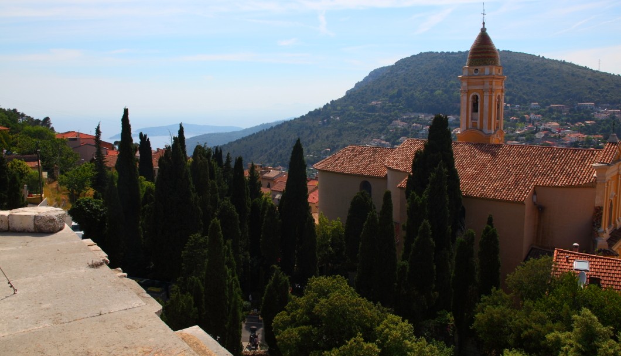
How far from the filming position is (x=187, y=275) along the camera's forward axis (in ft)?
68.3

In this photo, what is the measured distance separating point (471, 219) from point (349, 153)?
10074 mm

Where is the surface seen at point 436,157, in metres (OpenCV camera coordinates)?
(5.50, -0.89, 21.97)

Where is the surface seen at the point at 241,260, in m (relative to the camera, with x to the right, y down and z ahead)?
(-3.18, 3.79, 23.12)

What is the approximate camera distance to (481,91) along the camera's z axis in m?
32.5

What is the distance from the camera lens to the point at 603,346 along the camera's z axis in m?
10.4

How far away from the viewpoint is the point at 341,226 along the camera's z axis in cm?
2533

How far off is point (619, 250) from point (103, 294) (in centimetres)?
2351

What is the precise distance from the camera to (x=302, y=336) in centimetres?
1271

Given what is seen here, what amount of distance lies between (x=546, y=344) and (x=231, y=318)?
9.03m

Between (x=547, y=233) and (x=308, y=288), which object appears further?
(x=547, y=233)

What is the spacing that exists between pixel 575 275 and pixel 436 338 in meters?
5.11

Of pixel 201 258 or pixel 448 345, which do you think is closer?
pixel 448 345

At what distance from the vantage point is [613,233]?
2252 centimetres

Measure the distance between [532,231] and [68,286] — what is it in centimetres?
2085

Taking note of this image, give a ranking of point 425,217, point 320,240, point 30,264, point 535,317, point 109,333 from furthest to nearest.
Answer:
point 320,240, point 425,217, point 535,317, point 30,264, point 109,333

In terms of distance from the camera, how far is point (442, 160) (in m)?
21.1

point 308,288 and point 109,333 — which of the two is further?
point 308,288

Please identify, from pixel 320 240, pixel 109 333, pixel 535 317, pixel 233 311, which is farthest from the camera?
pixel 320 240

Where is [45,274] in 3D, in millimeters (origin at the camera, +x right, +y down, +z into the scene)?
(-2476, 905, 4723)

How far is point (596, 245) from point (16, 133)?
6315 centimetres

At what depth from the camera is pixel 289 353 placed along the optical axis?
12742 mm

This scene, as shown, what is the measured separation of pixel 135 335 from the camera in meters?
3.66
